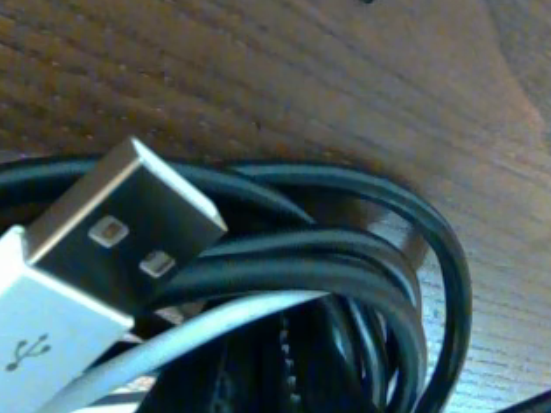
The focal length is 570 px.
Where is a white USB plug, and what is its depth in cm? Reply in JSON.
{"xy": [32, 312], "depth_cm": 5.4}
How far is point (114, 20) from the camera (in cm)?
6.3
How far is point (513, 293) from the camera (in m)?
0.125
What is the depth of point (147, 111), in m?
0.071
